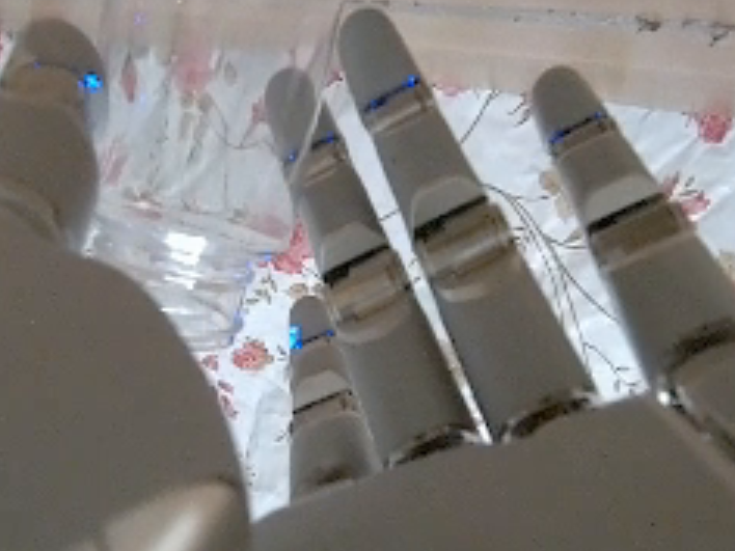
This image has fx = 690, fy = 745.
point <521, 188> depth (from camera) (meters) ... 0.580
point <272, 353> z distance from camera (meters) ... 0.693
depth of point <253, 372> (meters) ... 0.703
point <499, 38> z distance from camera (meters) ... 0.359
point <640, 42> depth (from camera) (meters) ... 0.314
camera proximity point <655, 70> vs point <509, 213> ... point <655, 70>
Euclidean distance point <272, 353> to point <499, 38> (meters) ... 0.414
